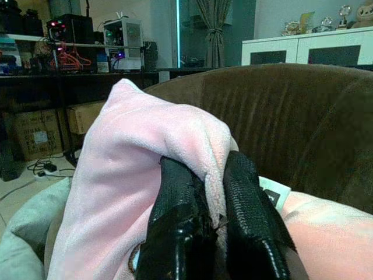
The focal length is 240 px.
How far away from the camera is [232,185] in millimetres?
67

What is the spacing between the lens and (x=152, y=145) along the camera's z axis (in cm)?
9.3

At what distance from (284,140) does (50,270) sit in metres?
0.569

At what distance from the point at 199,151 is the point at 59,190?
77.1cm

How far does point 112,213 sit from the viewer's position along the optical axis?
11.9cm

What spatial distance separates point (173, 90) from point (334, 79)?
476mm

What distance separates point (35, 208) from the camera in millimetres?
620

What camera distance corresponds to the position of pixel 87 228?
0.122 m

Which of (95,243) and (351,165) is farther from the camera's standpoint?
(351,165)

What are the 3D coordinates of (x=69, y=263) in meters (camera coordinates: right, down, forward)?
(-0.061, 0.065, 0.123)

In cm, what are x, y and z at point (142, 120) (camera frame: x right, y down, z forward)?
(-2.0, -0.8, 10.9)

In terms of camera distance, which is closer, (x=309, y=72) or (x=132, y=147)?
(x=132, y=147)

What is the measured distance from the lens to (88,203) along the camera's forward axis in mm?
128

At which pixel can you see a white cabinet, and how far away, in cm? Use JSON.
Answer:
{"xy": [308, 49], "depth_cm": 133.7}

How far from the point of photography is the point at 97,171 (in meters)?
0.126

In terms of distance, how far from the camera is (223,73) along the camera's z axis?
806 millimetres

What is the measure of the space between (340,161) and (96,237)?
1.458ft

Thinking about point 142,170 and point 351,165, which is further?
point 351,165
